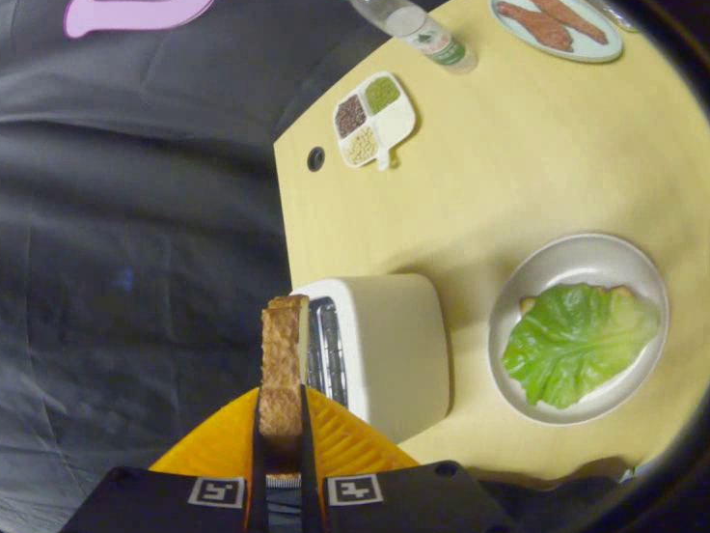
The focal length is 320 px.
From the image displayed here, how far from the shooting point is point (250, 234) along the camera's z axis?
0.804m

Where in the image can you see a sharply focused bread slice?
[281, 364]

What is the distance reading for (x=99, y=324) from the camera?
1.708 ft

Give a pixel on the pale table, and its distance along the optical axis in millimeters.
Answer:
[510, 200], 330 millimeters

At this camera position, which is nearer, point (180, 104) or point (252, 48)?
point (252, 48)

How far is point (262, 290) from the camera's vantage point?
0.808 metres

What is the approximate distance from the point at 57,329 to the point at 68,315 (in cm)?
4.9

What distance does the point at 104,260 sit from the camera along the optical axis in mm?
544

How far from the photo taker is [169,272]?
649mm

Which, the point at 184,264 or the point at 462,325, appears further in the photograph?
the point at 184,264

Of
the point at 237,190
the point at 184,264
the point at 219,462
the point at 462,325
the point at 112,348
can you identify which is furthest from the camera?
the point at 237,190

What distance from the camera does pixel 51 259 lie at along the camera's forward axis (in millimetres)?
453

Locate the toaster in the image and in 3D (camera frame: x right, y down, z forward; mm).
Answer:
(385, 350), at (32, 91, 295)

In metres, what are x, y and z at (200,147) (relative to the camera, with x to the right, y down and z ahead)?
(-0.400, -0.377, 0.723)

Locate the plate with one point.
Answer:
(578,264)

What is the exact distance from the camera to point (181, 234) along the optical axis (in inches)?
26.74

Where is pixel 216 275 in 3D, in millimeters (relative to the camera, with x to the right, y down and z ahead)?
(-341, 26, 731)

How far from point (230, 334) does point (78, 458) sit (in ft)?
1.933

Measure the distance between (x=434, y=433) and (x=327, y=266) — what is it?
362mm

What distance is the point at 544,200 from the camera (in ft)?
0.983

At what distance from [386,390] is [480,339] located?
0.143 metres
